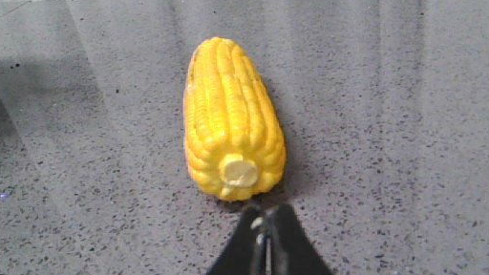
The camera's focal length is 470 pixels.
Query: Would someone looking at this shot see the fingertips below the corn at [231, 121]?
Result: Yes.
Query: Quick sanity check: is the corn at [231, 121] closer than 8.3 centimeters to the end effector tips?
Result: No.
